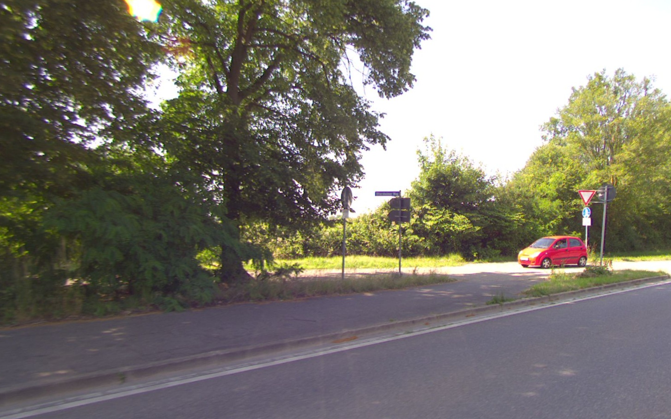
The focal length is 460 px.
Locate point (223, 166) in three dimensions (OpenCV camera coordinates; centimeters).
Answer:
(-256, -94, 1066)

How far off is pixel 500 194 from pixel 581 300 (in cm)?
2129

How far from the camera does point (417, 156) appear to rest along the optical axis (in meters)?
26.6

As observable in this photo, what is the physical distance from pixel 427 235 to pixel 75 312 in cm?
2136

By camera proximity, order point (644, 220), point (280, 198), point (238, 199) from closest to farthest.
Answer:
point (280, 198)
point (238, 199)
point (644, 220)

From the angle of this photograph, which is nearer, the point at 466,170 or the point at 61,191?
the point at 61,191

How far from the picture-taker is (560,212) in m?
30.7

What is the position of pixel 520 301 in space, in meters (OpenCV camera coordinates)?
(3.93, 1.89, 9.45)

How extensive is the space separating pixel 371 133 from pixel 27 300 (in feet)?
29.0

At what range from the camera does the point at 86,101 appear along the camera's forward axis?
7.62m

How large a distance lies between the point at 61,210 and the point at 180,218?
2.27m

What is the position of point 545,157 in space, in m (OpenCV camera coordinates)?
(15.70, -3.73, 33.56)

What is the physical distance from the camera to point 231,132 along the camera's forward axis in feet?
42.3

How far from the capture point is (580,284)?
38.9ft

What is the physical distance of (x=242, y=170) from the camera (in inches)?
432

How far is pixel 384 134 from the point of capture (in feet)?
42.4

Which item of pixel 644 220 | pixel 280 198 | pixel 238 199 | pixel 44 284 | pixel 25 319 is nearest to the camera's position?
pixel 25 319

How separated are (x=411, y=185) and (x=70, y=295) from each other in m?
21.5

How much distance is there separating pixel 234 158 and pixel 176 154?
1.53 m

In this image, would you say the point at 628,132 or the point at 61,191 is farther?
the point at 628,132

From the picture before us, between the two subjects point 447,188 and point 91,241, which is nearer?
point 91,241

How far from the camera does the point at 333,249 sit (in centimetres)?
2416

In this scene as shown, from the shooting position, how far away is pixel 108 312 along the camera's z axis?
724cm
